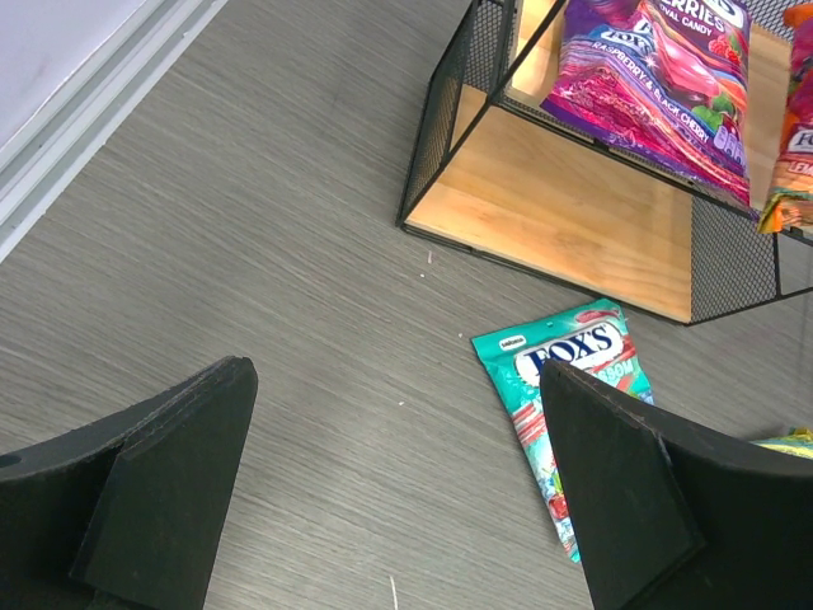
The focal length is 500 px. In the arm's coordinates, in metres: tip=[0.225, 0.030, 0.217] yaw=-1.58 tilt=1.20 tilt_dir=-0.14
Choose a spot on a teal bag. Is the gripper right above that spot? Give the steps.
Teal bag: pixel (588, 336)
Going straight down, the gripper lands at: (302, 421)
Offset right in the picture ≈ 0.217 m
Offset up in the picture ≈ 0.069 m
Picture right, in the arm's axes = (cos(yaw), sin(yaw)) = (cos(-1.58), sin(-1.58)) = (-0.009, -1.000)
Picture up, in the arm's axes = (-sin(yaw), cos(yaw)) = (1.000, -0.009)
Move = offset right × picture right + offset up × picture up = 0.217 × (-0.009, -1.000) + 0.069 × (1.000, -0.009) = (0.067, -0.218) m
New position = tip + move = (0.225, 0.030) + (0.067, -0.218) = (0.292, -0.188) m
Distance to move = √(0.067² + (-0.218)²) = 0.228 m
Lined up (within 0.02 m)? 0.228 ≥ 0.02, so no
